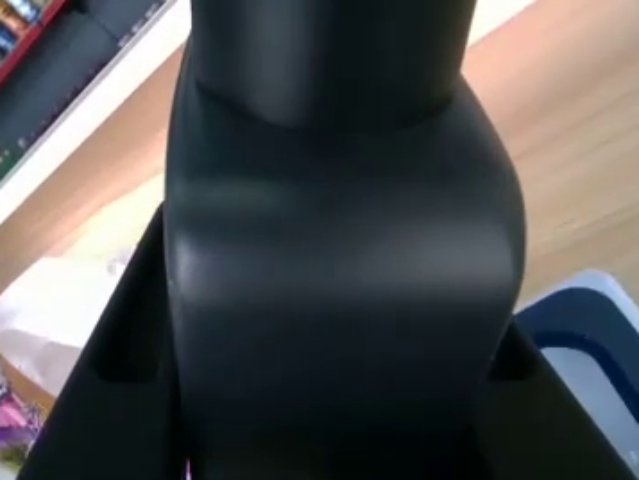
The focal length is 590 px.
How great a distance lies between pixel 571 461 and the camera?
0.242 ft

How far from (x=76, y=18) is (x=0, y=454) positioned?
1.634 meters

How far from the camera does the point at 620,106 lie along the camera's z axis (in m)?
0.277

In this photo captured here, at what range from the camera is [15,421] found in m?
0.305

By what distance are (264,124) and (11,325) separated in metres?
0.325

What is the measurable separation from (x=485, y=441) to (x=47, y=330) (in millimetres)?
316

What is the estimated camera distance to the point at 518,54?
1.176ft

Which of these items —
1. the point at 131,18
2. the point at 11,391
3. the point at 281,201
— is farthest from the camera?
the point at 131,18

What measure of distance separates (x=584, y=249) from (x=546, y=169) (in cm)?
5.6

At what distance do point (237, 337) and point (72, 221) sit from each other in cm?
55.1

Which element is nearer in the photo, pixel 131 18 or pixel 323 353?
pixel 323 353

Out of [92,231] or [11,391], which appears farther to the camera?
[92,231]

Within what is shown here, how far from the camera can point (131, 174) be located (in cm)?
51.5

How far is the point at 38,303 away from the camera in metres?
0.320

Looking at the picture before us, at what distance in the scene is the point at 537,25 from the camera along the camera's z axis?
1.187 ft

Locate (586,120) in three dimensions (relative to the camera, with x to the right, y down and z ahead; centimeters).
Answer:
(12.4, -5.6, 28.7)

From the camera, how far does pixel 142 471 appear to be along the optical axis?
0.065 m

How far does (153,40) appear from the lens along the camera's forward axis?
31.9 centimetres

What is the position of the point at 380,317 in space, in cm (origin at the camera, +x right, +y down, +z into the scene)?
(0.6, 0.8, 6.0)

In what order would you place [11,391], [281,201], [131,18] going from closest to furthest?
[281,201] < [11,391] < [131,18]

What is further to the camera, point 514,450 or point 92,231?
point 92,231

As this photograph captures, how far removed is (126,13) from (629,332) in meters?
1.769

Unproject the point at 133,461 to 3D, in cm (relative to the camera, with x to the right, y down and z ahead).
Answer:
(-2.2, 2.6, 6.6)
